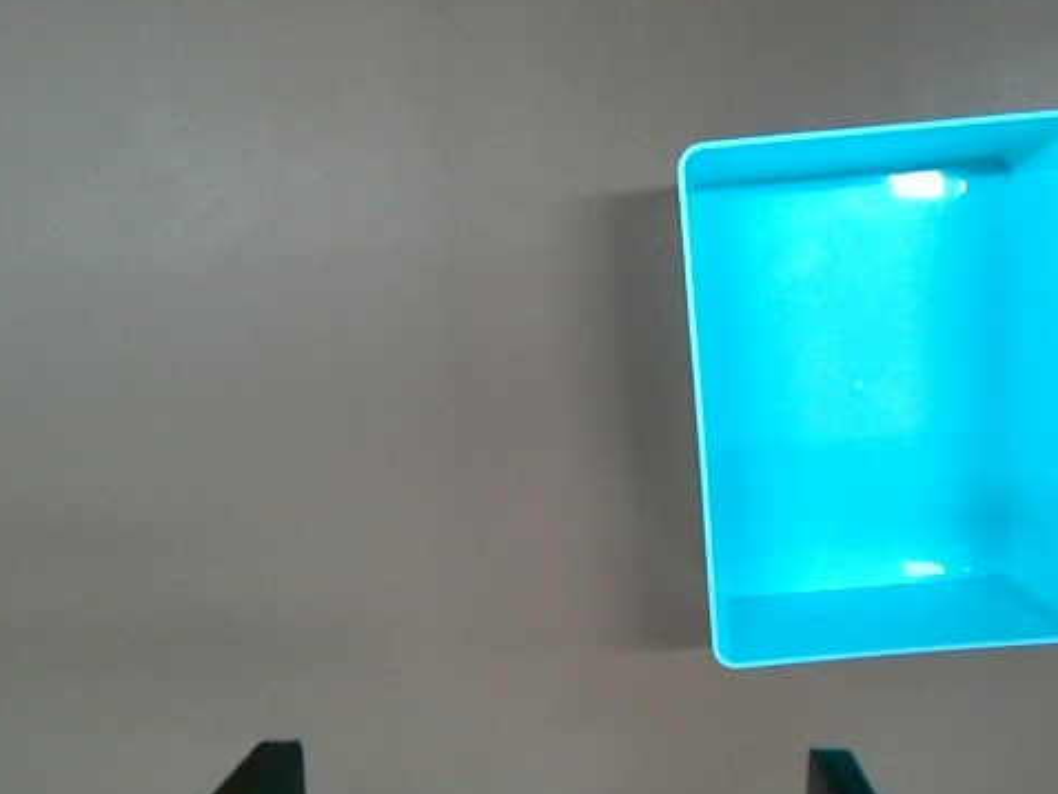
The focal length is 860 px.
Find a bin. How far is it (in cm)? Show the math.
Position in the image: (892, 624)
Edges: (887, 127), (924, 652)
Apparent span = √((924 − 887)² + (652 − 127)²) = 526 px
True span ≈ 31.4 cm
Depth = focal length × true span / apparent span = 860 × 31.4 / 526 = 51.3 cm
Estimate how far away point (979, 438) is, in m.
0.602
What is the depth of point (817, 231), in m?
0.584
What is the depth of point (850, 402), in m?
0.602
